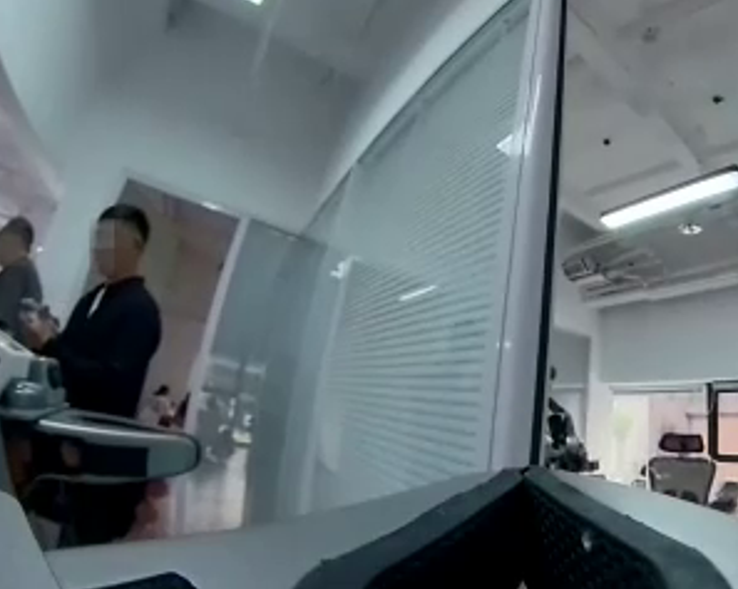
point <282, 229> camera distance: 104.8 in.
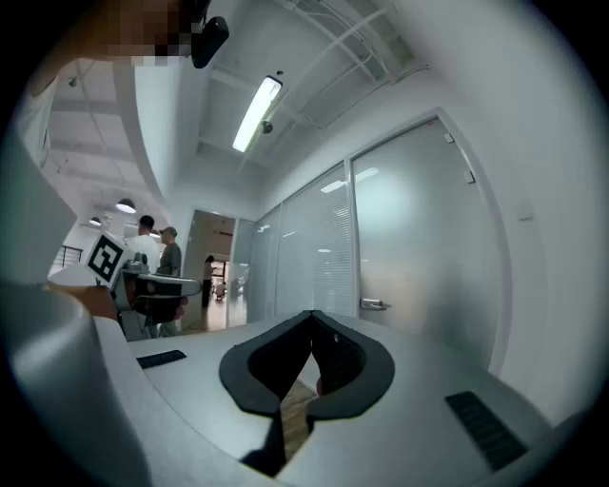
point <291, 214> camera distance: 74.7 in.
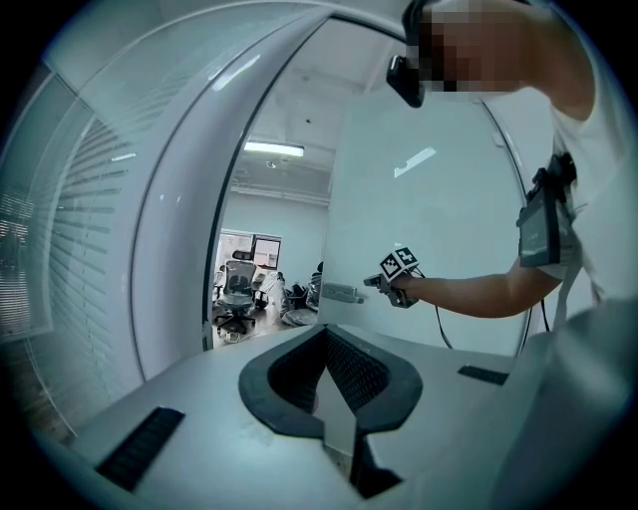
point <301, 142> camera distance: 100.8 in.
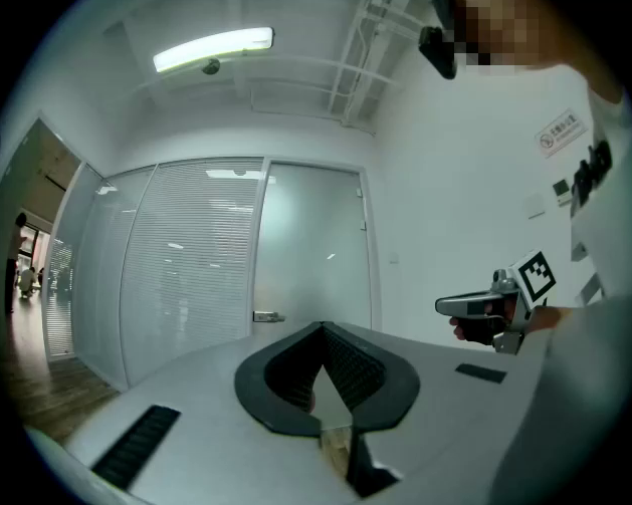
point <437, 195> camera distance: 33.6 in.
